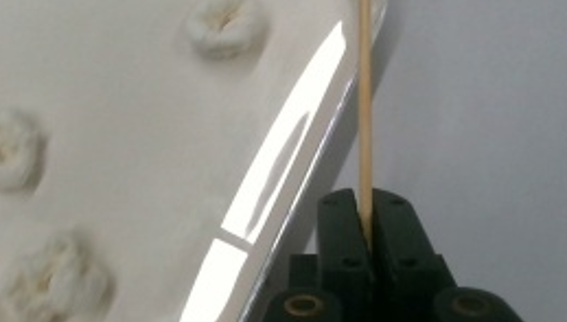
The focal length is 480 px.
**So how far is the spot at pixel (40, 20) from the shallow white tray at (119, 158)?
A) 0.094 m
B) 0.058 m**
B) 0.058 m

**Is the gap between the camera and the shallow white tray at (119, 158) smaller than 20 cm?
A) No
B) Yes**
B) Yes

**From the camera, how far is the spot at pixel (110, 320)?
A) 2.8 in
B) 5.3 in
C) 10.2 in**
B) 5.3 in

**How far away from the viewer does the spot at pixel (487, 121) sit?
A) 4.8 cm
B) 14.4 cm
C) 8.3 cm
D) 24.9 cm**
B) 14.4 cm

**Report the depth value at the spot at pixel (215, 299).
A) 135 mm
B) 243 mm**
A) 135 mm

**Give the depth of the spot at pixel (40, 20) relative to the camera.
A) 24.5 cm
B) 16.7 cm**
B) 16.7 cm

